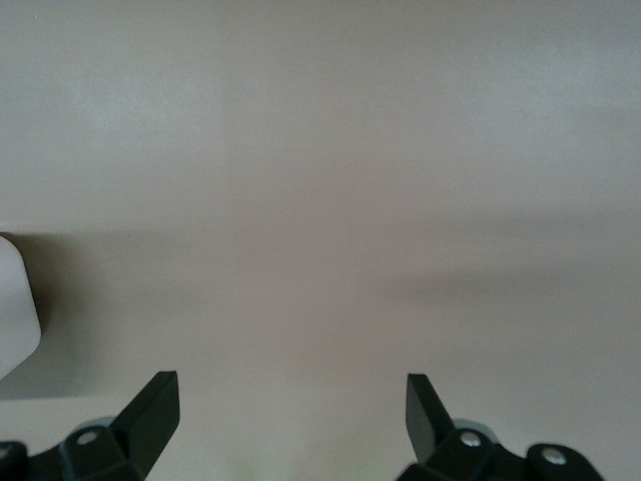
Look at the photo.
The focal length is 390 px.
* **distance point (19, 190) to the box seen at (15, 311):** 16.7 centimetres.
* **distance point (203, 200) to point (283, 225):** 11.6 centimetres.
* **distance point (133, 403) to point (363, 109):** 45.8 centimetres.
* **distance point (537, 95) to point (441, 317):** 32.8 centimetres.
